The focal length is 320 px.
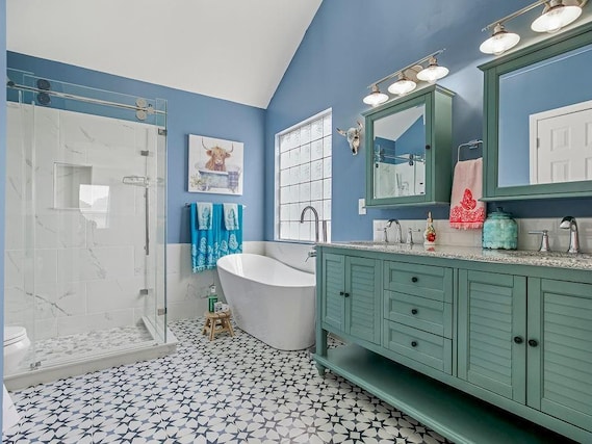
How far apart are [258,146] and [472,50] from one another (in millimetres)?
2728

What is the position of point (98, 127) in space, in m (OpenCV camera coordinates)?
(-1.90, -0.91, 3.14)

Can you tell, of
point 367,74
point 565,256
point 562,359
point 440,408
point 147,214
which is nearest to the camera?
point 562,359

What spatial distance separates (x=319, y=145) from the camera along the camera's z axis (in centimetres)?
349

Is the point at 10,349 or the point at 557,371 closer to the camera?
the point at 557,371

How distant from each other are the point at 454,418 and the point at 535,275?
82 cm

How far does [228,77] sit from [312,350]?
3.07 meters

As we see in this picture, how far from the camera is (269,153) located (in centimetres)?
415

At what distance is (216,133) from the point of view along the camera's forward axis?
389 centimetres

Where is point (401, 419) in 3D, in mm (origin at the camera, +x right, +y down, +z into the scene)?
(574, 1078, 1754)

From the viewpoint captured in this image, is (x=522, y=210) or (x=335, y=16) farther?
(x=335, y=16)

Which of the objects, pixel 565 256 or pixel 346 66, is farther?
pixel 346 66

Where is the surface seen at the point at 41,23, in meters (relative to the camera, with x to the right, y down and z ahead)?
(-2.20, -1.72, 2.82)

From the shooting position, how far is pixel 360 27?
9.20ft

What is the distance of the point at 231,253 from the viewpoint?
383 cm

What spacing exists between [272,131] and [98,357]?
298 centimetres

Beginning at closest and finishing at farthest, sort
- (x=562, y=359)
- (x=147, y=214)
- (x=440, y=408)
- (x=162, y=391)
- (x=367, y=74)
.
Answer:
(x=562, y=359) < (x=440, y=408) < (x=162, y=391) < (x=367, y=74) < (x=147, y=214)

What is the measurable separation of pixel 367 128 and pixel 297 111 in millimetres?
1403

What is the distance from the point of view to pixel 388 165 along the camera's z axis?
2.37m

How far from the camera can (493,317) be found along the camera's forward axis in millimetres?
1323

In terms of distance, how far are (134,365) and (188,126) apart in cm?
252

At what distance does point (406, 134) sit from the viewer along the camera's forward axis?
7.31 feet

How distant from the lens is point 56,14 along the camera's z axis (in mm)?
2814
